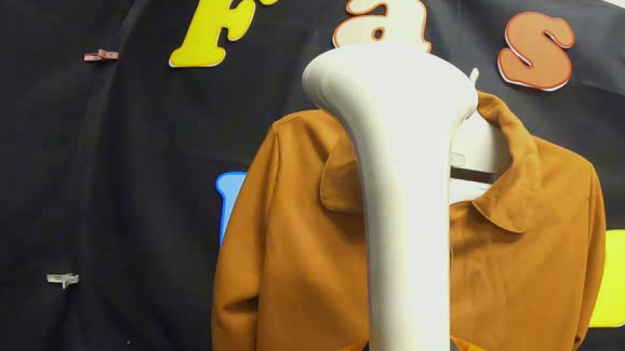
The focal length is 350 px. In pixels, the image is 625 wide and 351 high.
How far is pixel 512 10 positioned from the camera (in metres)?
0.719

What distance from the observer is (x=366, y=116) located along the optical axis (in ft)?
0.407

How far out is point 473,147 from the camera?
353 mm

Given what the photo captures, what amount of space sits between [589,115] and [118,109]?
1.231 metres

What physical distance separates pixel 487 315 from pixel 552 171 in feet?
0.651

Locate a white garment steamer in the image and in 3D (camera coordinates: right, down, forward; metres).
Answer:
(403, 239), at (0.029, 0.024, 0.109)

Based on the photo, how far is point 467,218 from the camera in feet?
1.065

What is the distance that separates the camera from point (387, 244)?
11.1 centimetres

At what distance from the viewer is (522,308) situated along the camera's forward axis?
0.974 feet

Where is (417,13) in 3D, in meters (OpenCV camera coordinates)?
(0.234, -0.470, 0.772)

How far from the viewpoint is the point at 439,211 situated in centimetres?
11.2

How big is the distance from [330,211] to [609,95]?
2.621 feet

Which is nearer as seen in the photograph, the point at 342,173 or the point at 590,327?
the point at 342,173

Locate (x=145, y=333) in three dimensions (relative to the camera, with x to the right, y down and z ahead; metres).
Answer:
(-0.490, 0.461, 0.794)

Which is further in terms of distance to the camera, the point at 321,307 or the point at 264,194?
the point at 264,194

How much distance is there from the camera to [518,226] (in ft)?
1.014

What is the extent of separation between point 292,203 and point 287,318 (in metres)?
0.139

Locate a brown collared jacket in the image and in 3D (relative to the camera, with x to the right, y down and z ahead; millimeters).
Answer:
(297, 260), at (-18, 99, 356)
